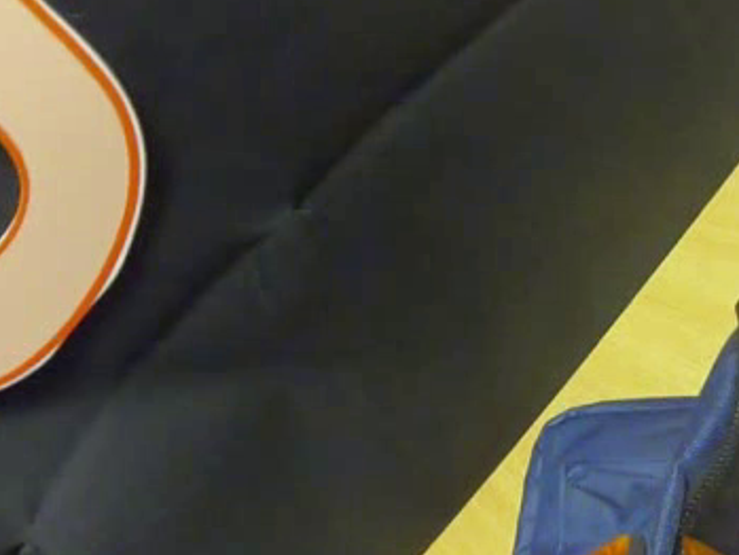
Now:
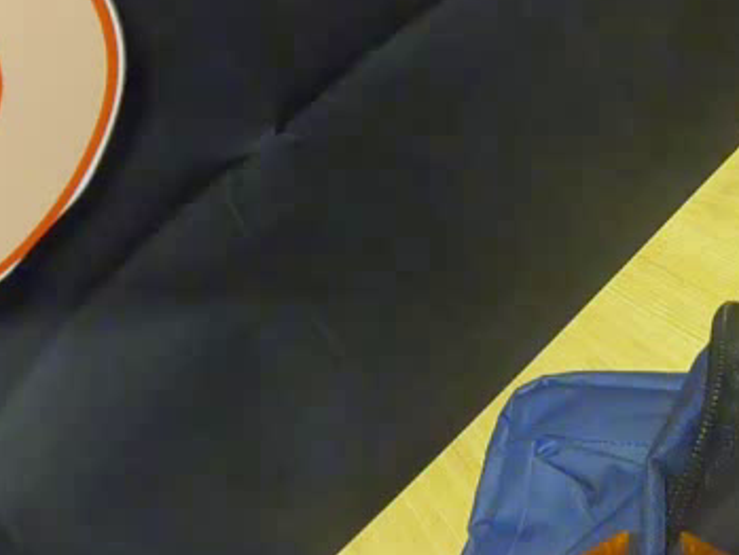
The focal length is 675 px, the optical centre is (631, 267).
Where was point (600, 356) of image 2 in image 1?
[613, 390]
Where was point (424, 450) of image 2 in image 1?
[457, 495]
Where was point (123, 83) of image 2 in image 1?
[146, 172]
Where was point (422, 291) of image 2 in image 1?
[442, 344]
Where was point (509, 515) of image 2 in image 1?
[548, 540]
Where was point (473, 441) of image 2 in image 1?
[504, 481]
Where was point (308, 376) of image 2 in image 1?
[342, 432]
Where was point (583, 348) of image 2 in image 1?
[596, 386]
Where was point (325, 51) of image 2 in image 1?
[331, 129]
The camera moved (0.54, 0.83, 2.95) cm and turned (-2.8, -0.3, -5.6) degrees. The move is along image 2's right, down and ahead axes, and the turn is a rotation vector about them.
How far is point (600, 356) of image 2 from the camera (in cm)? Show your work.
In image 1: (613, 390)
Lens distortion: too large to triangulate
Estimated depth ≈ 56.0 cm
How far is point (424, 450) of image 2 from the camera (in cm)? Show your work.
In image 1: (457, 495)
Lens distortion: too large to triangulate
Estimated depth ≈ 55.1 cm
